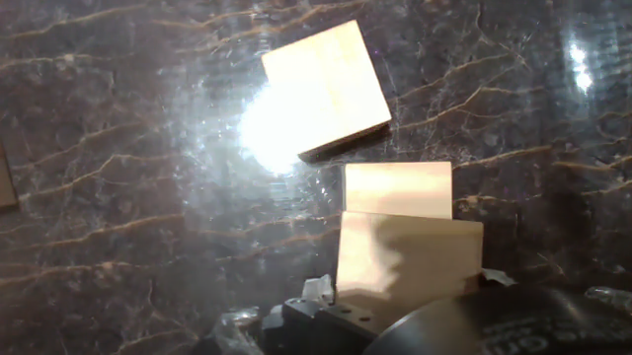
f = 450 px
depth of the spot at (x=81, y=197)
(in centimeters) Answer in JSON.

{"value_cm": 31.3}

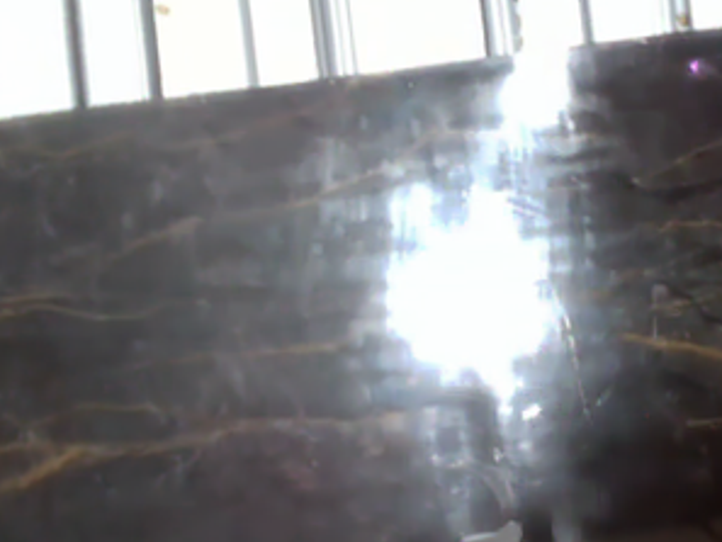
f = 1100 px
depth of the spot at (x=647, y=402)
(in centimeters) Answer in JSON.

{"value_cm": 27.2}

